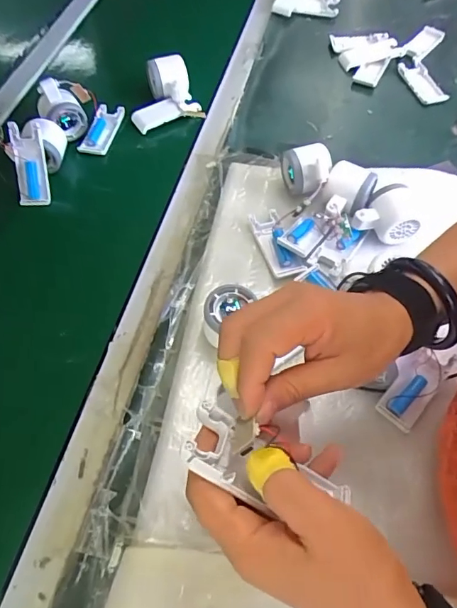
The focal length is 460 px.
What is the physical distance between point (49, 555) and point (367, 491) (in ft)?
0.980

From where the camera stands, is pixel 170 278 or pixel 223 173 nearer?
pixel 170 278

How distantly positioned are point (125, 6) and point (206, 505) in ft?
4.394

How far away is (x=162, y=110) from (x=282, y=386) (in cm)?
58.5

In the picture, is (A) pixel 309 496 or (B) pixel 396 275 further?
(B) pixel 396 275

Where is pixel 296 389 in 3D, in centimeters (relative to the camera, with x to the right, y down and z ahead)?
(3.8, 4.8, 26.2)

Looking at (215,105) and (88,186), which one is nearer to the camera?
(88,186)

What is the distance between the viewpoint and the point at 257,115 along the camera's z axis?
72.3 cm

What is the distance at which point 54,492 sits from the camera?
0.440 meters

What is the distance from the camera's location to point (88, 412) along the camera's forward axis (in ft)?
1.565

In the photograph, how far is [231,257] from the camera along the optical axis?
56.2 centimetres

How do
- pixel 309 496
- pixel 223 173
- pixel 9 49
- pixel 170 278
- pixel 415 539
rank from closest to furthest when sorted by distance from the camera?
pixel 309 496, pixel 415 539, pixel 170 278, pixel 223 173, pixel 9 49

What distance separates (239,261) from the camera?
55.9cm

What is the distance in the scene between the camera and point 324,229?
57.7cm

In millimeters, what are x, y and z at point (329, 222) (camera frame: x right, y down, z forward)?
(125, -101, 574)

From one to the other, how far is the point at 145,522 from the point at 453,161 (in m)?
0.626

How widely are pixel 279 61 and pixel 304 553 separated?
2.607 ft

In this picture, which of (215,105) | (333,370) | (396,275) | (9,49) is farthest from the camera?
(9,49)

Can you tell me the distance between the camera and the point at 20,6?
130.6 centimetres

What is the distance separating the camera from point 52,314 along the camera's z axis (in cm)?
83.9

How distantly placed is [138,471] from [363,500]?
0.716 feet

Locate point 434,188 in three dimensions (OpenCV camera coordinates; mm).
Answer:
(282, -159, 632)

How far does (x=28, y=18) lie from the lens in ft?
4.413
